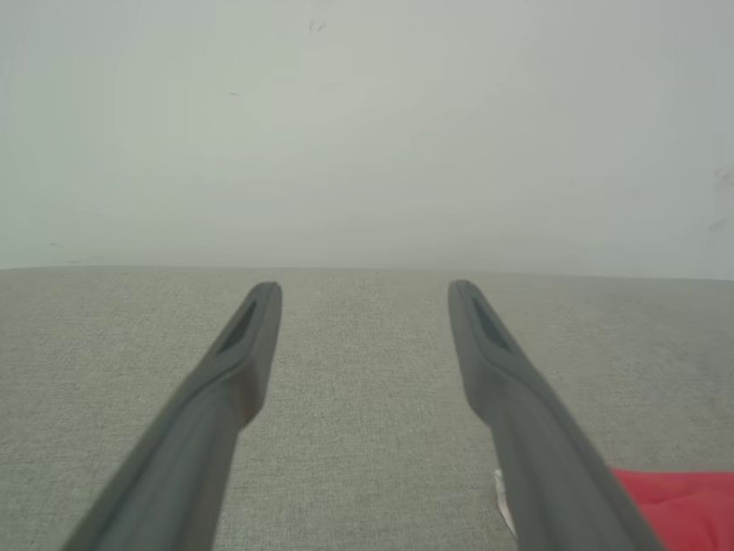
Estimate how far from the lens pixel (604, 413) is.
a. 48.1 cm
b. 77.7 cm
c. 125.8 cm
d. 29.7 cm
d

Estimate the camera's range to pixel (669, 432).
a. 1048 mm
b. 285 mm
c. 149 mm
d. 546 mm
b

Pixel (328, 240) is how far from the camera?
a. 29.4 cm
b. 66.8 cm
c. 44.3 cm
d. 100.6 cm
b

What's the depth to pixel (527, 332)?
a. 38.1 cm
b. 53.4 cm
a

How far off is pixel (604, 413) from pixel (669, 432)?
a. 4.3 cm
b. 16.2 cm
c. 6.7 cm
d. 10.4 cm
a

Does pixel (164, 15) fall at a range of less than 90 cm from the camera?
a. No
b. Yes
b

